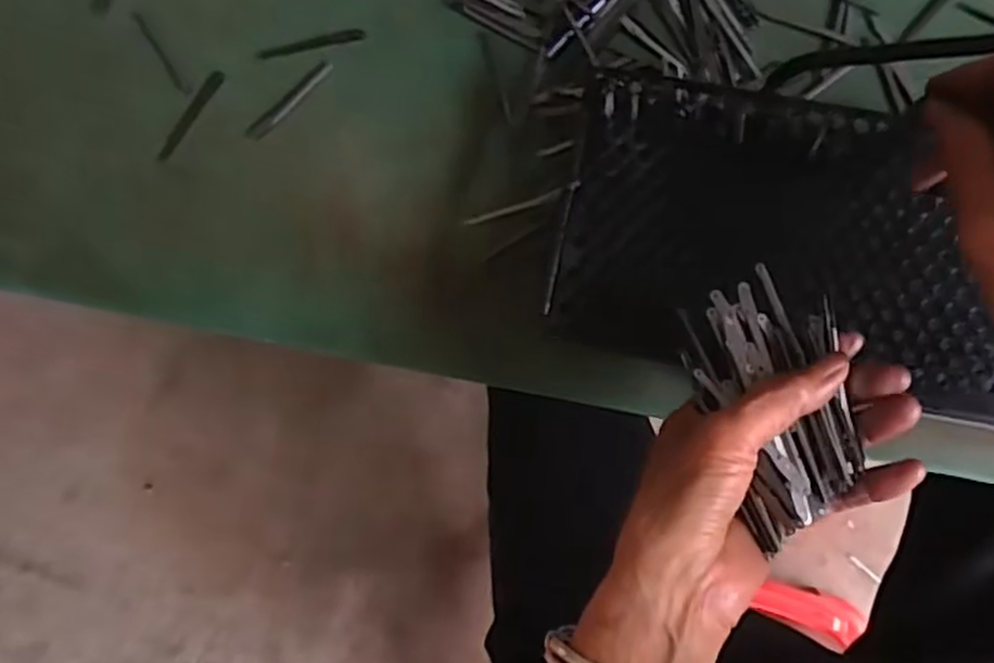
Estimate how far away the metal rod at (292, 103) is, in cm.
47.5
